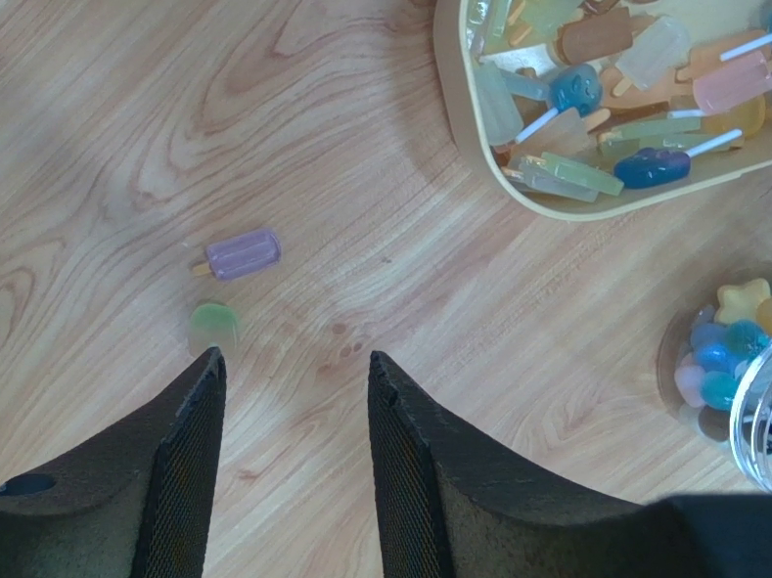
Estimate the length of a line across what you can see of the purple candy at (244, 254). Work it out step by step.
True size ≈ 2.8 cm
Opposite edges: (210, 265), (279, 244)
Size in the image = sqrt((279 - 210)^2 + (265 - 244)^2) = 72 px
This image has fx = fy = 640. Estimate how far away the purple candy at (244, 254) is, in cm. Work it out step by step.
Depth = focal length * true size / size in the image = 640 * 2.8 / 72 = 24.9 cm
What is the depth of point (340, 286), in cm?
25.8
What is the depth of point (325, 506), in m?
0.287
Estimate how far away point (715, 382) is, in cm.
24.5
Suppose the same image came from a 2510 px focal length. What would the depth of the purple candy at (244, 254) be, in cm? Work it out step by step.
Depth = focal length * true size / size in the image = 2510 * 2.8 / 72 = 97.6 cm
